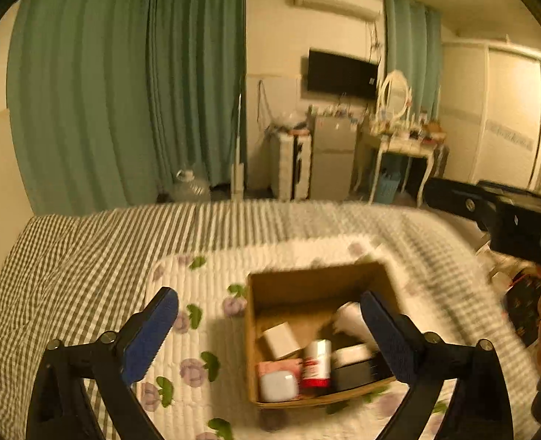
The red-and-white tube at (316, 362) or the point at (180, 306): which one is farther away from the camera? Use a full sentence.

Of the red-and-white tube at (316, 362) and the point at (180, 306), the more remote from the camera is the point at (180, 306).

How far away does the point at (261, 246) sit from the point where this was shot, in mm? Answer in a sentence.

The distance from the camera to the point at (261, 246) comes out to 501 mm.

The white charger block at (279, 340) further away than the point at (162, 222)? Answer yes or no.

no

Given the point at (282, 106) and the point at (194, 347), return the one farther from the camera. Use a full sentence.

Ranking the point at (282, 106) and the point at (194, 347) by depth, the farther comes out as the point at (282, 106).

